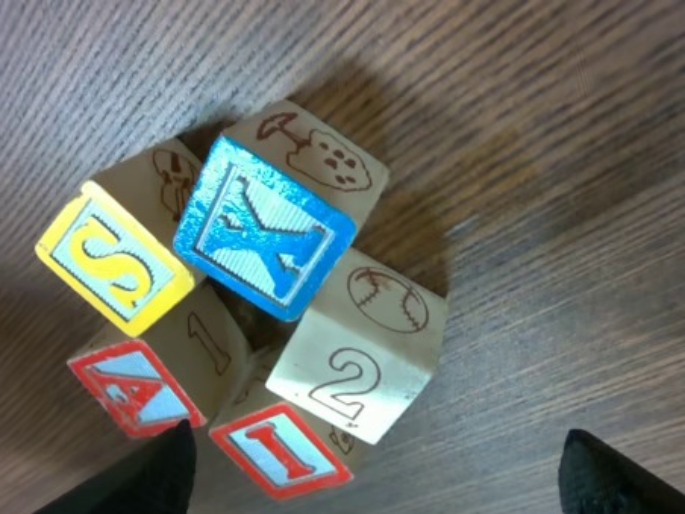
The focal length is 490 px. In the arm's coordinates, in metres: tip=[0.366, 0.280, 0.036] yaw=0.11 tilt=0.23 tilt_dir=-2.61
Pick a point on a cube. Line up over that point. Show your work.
Cube: at (353, 372)
Going straight down, the gripper lands at: (391, 396)
Offset right in the picture ≈ -0.009 m
Offset up in the picture ≈ 0.005 m
Picture right, in the arm's axes = (cos(yaw), sin(yaw)) = (cos(0.11), sin(0.11)) = (0.994, 0.110)
Picture up, in the arm's axes = (-sin(yaw), cos(yaw)) = (-0.110, 0.994)
Move = offset right × picture right + offset up × picture up = -0.009 × (0.994, 0.110) + 0.005 × (-0.110, 0.994) = (-0.009, 0.004) m
Goal = tip + move = (0.366, 0.280) + (-0.009, 0.004) = (0.357, 0.284) m
Length of the move = √((-0.009)² + 0.004²) = 0.010 m
Lined up before moving (within 0.02 m)? 0.010 < 0.02, so yes
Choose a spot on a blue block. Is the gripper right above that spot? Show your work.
Blue block: at (265, 237)
Going straight down, the gripper lands at: (391, 396)
Offset right in the picture ≈ -0.024 m
Offset up in the picture ≈ 0.036 m
Picture right, in the arm's axes = (cos(yaw), sin(yaw)) = (cos(0.11), sin(0.11)) = (0.994, 0.110)
Picture up, in the arm's axes = (-sin(yaw), cos(yaw)) = (-0.110, 0.994)
Move = offset right × picture right + offset up × picture up = -0.024 × (0.994, 0.110) + 0.036 × (-0.110, 0.994) = (-0.028, 0.033) m
Goal = tip + move = (0.366, 0.280) + (-0.028, 0.033) = (0.338, 0.313) m
Length of the move = √((-0.028)² + 0.033²) = 0.043 m
Lined up (within 0.02 m)? 0.043 ≥ 0.02, so no
